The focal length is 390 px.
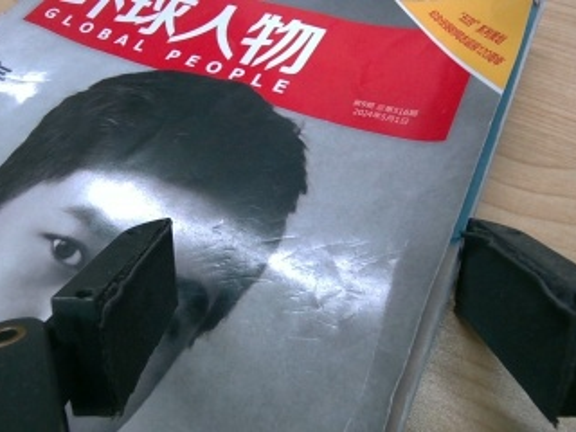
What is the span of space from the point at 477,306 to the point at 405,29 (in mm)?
107

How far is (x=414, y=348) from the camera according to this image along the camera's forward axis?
0.308ft

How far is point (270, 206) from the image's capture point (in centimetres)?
11.7

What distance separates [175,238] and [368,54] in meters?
0.094

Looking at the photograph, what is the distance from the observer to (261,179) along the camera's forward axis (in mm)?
122

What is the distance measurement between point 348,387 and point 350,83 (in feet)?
0.320

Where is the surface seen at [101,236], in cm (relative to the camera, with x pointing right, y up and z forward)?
(-5.6, -0.6, 11.7)

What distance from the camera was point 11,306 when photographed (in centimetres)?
11.0

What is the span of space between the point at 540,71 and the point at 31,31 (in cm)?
20.3

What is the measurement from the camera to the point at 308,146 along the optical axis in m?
0.126

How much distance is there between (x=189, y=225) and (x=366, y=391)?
0.066 meters

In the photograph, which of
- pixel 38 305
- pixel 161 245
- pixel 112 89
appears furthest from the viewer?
pixel 112 89

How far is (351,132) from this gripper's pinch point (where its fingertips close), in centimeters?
3.8

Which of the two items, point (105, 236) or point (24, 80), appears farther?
point (24, 80)

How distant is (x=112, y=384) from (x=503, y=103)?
0.400ft

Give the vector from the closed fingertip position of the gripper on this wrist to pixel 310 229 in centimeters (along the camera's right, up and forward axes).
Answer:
(-0.1, 0.3, -0.1)

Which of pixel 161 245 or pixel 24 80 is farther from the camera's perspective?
pixel 24 80

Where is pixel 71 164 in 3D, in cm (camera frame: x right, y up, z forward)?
(-7.4, 1.8, 13.2)

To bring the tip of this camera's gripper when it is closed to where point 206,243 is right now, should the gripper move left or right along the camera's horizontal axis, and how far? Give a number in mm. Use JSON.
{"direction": "left", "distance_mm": 31}

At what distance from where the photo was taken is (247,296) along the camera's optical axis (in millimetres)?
105

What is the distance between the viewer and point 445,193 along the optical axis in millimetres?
108

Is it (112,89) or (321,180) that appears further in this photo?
(112,89)

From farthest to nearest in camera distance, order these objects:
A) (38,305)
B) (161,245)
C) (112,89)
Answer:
(112,89) → (38,305) → (161,245)

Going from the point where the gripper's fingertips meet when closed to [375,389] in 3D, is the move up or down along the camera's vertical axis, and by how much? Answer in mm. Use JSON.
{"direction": "down", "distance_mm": 34}

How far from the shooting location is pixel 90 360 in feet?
0.201

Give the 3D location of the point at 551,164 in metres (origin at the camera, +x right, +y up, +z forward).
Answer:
(0.081, 0.016, 0.120)

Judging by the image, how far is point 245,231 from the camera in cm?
11.4
